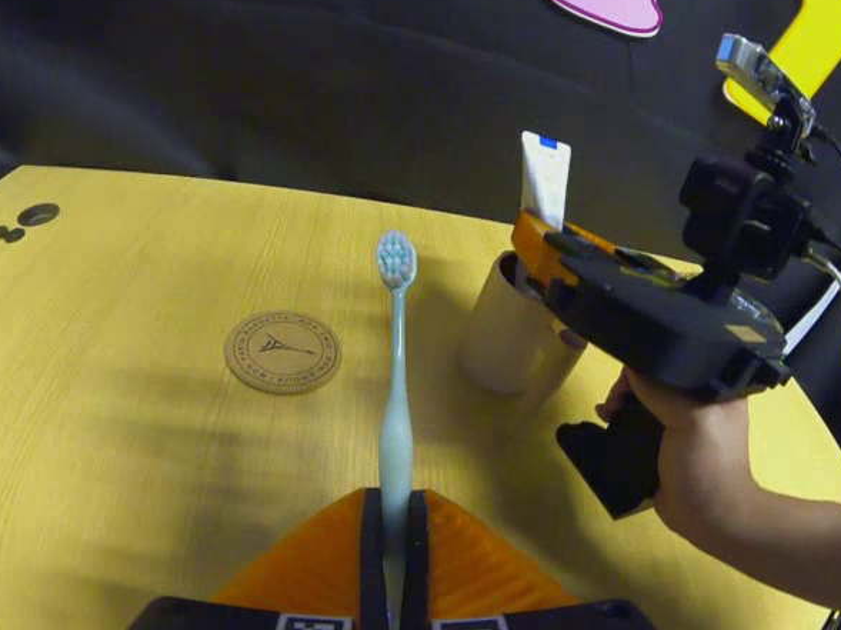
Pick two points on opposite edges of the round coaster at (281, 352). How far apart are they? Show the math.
Real size ≈ 9.0 cm
Edge pixels: (224, 352), (340, 352)
Size in pixels = 340 − 224 = 116 px
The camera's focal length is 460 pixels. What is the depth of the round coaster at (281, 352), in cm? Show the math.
Depth = focal length × real size ÷ size in pixels = 460 × 9.0 ÷ 116 = 35.7 cm
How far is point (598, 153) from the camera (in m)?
0.510
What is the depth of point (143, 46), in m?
0.356
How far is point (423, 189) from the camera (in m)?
0.560
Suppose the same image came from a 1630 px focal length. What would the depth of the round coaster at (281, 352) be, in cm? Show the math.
Depth = focal length × real size ÷ size in pixels = 1630 × 9.0 ÷ 116 = 126.5 cm
